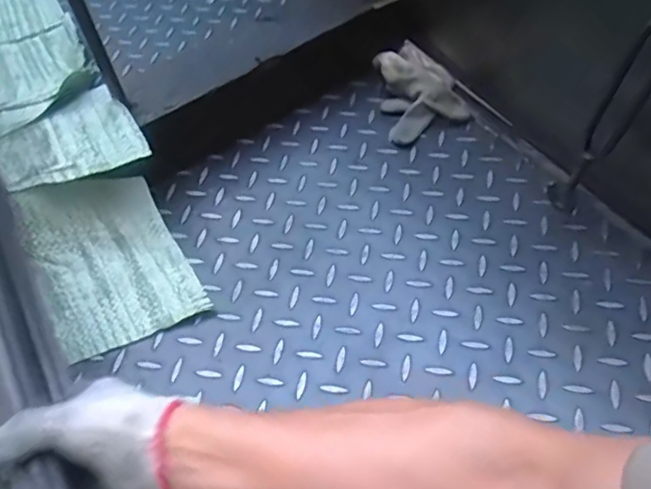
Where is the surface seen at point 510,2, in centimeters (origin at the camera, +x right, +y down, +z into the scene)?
(20.6, -27.0, 63.6)

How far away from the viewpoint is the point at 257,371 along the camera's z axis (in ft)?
1.851

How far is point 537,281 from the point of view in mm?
598

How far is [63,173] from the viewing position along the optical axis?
2.034 feet

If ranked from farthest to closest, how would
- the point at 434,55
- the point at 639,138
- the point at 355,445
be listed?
the point at 434,55
the point at 639,138
the point at 355,445

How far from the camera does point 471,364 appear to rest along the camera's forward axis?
549 mm

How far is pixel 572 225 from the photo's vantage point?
0.628m

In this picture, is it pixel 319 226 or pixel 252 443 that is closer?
pixel 252 443

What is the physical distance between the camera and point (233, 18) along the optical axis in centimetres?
90.0

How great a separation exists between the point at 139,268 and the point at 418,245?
1.011 feet

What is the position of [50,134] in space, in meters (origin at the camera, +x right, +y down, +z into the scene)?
(-0.305, -0.122, 0.651)

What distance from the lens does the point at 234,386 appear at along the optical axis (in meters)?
0.557

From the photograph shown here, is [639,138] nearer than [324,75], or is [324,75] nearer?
[639,138]

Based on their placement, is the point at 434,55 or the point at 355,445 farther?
the point at 434,55

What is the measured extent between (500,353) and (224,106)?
0.453 m

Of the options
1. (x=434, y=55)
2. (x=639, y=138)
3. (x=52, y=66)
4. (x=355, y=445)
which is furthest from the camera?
(x=52, y=66)

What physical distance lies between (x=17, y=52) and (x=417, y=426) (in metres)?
0.846

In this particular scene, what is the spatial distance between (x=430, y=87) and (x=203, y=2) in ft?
1.457

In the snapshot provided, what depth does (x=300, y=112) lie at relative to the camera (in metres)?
0.766

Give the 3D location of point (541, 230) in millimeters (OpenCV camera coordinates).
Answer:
(241, -16, 634)

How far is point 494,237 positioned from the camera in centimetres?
63.1

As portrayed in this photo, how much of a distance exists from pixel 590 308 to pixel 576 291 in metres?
0.022

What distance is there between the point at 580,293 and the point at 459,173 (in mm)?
198
